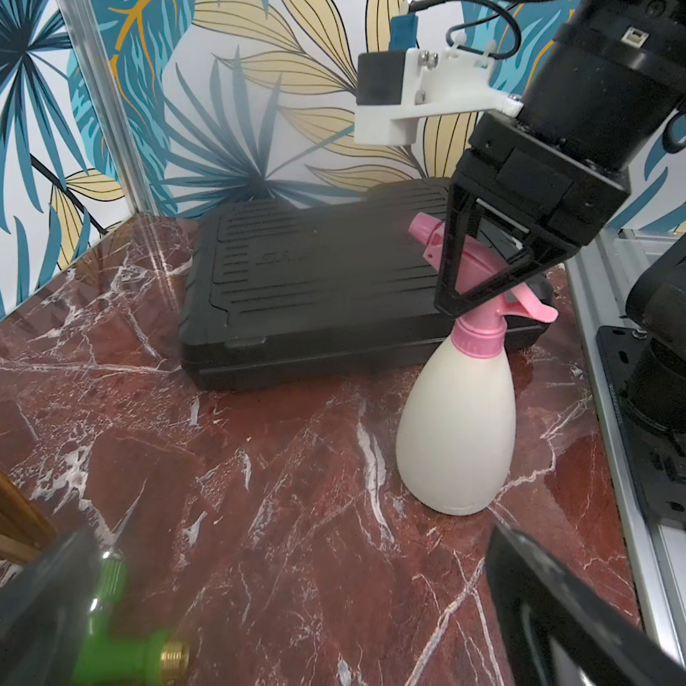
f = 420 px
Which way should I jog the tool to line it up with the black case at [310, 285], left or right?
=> Right, judging by the image.
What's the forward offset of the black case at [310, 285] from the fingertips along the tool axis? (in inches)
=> I'd say 13.3 inches.
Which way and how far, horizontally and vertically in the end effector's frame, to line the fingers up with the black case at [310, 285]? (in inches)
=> The alignment correction needed for the black case at [310, 285] in the tool frame is 0.8 inches right and 3.4 inches down.
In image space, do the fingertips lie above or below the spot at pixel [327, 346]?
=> In the photo, the fingertips are below the spot at pixel [327, 346].
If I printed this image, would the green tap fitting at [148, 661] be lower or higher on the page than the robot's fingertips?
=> The green tap fitting at [148, 661] is lower in the image.
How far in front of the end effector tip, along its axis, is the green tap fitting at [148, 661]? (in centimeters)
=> Around 7.4 centimeters forward.
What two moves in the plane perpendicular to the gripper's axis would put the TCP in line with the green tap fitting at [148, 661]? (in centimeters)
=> The gripper should go 8.7 centimeters left and 20.5 centimeters down.
